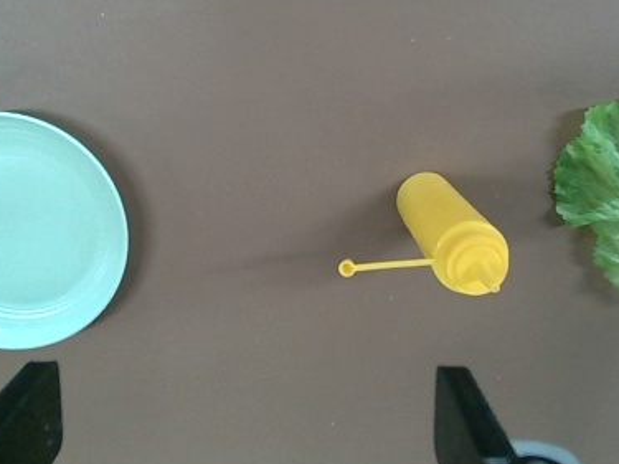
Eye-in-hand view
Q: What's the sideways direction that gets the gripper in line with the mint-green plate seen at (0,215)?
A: Left.
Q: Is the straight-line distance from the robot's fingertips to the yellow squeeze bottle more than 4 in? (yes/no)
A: Yes.
